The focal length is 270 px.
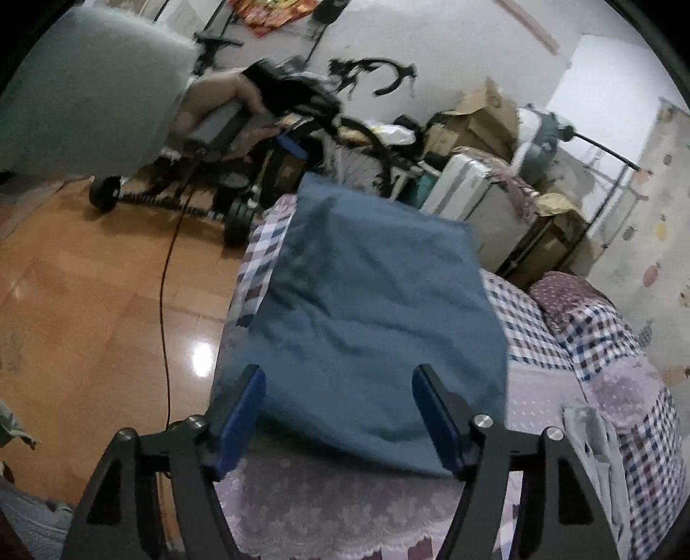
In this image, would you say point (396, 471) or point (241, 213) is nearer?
point (396, 471)

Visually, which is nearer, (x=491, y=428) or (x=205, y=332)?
(x=491, y=428)

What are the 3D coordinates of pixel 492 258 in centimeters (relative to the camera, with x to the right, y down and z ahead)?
(71.4, -19.0, 109.3)

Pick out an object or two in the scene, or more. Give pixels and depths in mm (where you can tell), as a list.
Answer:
- folded blue garment (367,302)
- wooden floor (86,280)
- checked bed cover (531,319): 605 mm
- cable (163,275)
- grey garment (595,444)

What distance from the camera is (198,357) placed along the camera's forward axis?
704mm

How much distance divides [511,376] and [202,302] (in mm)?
912

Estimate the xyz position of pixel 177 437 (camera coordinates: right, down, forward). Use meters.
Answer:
(-0.049, 0.042, 0.061)

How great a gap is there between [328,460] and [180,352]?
2.282 feet

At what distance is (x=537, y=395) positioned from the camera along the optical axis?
14.62 inches

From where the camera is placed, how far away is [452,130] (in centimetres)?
109.6

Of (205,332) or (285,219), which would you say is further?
(205,332)

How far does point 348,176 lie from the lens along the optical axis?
1.200 metres

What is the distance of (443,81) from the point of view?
3.643ft

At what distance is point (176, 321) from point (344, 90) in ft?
4.414

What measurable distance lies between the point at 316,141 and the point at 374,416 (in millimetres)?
1176

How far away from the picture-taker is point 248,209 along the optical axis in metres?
1.023

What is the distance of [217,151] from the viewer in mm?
195

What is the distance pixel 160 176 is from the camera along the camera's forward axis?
3.598ft
